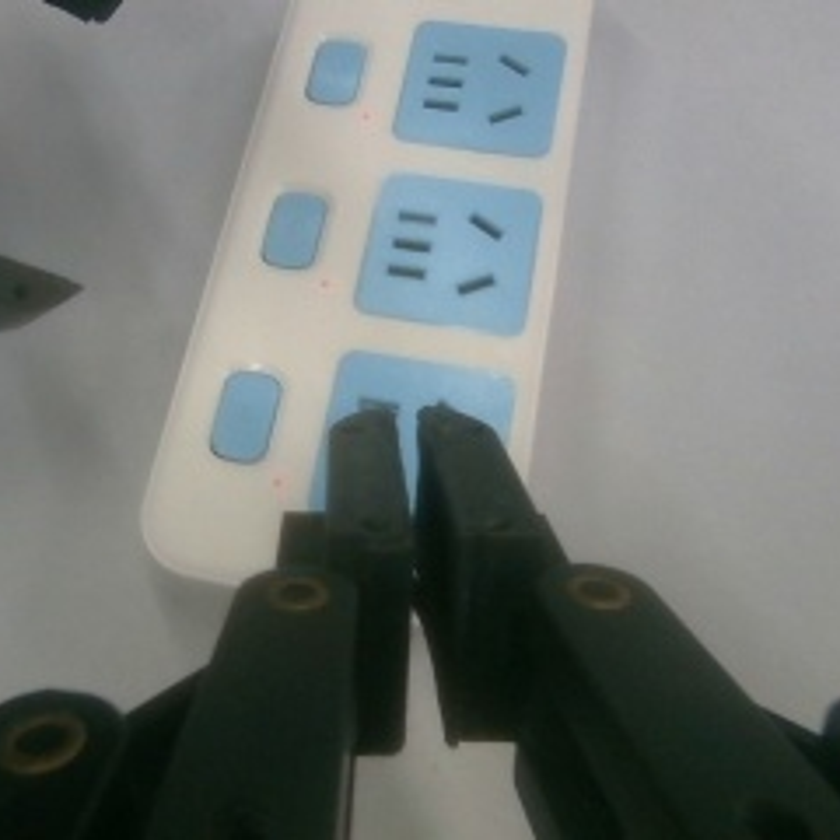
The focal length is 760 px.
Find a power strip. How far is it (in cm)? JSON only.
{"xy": [386, 253], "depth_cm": 15.6}
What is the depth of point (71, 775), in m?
0.051
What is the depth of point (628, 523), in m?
0.165
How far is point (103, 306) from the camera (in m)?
0.190
